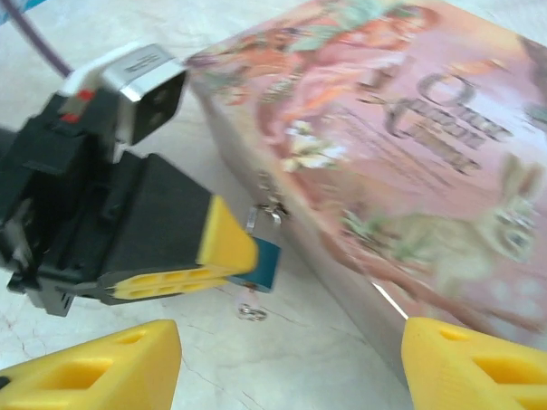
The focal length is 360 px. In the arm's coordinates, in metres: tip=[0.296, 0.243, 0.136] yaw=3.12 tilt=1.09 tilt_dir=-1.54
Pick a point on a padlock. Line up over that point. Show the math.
Padlock: at (263, 264)
Spot straight below the gripper: (311, 400)
Error right in the image ≈ -0.020 m
Error up in the image ≈ 0.057 m
Image right, in the arm's axes = (cos(yaw), sin(yaw)) = (cos(3.12), sin(3.12)) = (-1.000, 0.022)
Image up, in the arm's axes = (-sin(yaw), cos(yaw)) = (-0.022, -1.000)
Move = error right * image right + error up * image up = -0.020 * (-1.000, 0.022) + 0.057 * (-0.022, -1.000) = (0.019, -0.057) m
Target = tip + move = (0.296, 0.243) + (0.019, -0.057) = (0.315, 0.186) m
Distance to move = sqrt(0.019^2 + (-0.057)^2) = 0.060 m
Lined up already (within 0.02 m)? 0.060 >= 0.02, so no
